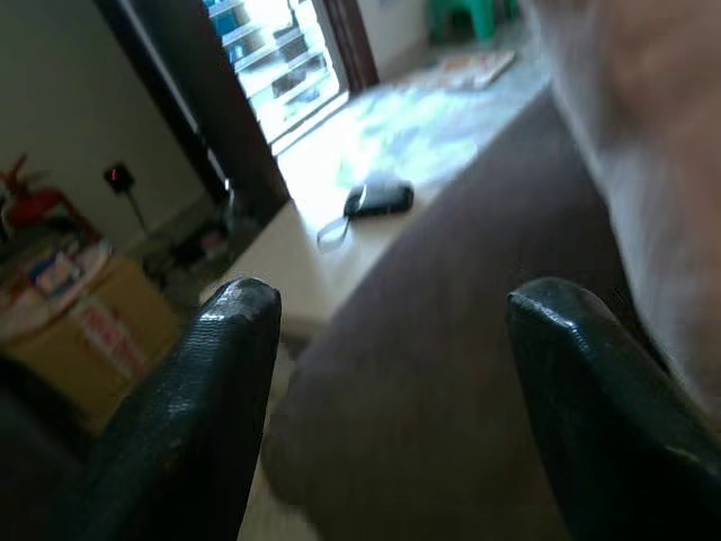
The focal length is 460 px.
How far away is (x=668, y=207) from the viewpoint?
171 millimetres

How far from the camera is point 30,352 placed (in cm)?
79.0

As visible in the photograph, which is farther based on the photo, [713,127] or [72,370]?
[72,370]

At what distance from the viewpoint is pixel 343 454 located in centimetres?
23.0

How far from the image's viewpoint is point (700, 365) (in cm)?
17.9

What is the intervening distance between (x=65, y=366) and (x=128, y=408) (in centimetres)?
92.5

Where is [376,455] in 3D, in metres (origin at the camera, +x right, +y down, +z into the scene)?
(0.007, 0.093, 0.222)

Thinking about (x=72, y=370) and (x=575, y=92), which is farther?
(x=72, y=370)

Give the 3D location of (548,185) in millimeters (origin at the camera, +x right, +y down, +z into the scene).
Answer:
(138, -60, 336)

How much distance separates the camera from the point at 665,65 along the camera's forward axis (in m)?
0.159

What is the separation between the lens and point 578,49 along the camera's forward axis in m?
0.185

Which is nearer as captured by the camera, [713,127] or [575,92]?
[713,127]

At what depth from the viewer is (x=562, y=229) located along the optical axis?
0.295 m

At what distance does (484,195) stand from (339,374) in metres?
0.180

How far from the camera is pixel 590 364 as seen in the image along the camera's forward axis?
6.8 centimetres

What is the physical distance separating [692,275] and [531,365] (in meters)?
0.117

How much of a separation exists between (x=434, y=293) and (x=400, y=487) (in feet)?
0.368

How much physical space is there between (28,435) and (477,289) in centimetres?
83.7

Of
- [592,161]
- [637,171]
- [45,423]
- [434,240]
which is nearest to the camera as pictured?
[637,171]

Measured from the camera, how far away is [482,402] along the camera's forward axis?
0.732 ft

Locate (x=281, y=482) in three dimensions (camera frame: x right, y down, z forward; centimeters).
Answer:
(-4.5, 12.1, 25.2)

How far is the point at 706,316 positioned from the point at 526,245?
0.132 metres

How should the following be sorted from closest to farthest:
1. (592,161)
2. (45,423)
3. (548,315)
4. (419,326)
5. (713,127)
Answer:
(548,315) → (713,127) → (592,161) → (419,326) → (45,423)
